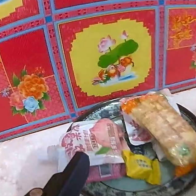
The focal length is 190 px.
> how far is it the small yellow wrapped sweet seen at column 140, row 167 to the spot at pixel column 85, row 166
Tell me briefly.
Around 0.080 m.
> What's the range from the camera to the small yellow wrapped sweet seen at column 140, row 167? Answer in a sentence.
That's 0.168 m.
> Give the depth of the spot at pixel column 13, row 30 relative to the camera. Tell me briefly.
0.205 m, roughly.
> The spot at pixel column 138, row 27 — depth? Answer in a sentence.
It's 0.237 m away.
